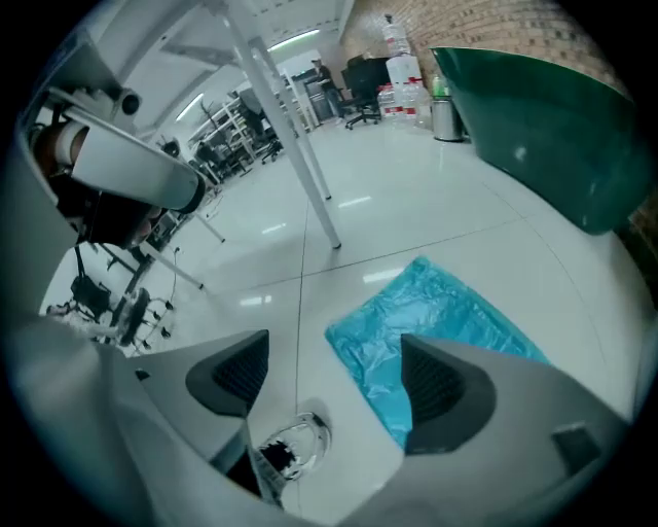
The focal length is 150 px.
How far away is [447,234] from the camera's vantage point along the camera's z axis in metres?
0.387

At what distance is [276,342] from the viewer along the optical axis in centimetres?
34.9

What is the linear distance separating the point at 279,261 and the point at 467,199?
2.381 ft

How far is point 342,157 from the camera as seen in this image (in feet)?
3.422

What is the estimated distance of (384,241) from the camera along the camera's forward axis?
444 mm

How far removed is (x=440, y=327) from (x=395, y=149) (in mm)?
1120

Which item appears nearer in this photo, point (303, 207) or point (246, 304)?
point (246, 304)

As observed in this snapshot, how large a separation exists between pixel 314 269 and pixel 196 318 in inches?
21.15

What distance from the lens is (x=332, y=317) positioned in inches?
13.79

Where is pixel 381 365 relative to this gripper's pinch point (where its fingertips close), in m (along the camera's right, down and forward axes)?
(0.101, 0.146, 0.144)

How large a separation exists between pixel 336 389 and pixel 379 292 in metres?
0.227

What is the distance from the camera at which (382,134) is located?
4.145 feet

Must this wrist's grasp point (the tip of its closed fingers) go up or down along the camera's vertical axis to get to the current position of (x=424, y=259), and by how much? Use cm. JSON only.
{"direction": "up", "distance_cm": 5.3}

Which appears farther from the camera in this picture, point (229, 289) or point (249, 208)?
point (249, 208)

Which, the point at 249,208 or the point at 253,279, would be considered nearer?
the point at 253,279

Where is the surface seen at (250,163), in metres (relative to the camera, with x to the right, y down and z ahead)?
(-2.086, -2.475, 3.322)

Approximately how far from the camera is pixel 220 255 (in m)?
0.709

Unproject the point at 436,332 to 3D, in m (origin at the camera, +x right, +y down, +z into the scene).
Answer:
(0.207, 0.145, 0.256)

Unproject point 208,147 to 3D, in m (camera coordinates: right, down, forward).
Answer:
(-2.716, -2.463, 2.405)

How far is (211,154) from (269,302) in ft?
13.474

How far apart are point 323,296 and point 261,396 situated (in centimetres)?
28.9

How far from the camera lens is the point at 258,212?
2.872 feet

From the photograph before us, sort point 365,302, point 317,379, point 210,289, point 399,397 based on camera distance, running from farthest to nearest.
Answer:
point 210,289 → point 365,302 → point 317,379 → point 399,397

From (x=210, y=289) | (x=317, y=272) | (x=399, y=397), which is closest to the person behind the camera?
(x=399, y=397)

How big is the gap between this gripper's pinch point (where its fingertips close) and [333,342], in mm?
236

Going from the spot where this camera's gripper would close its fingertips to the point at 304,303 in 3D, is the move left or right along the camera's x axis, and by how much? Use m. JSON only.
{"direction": "left", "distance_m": 0.064}

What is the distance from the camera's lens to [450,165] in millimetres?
599
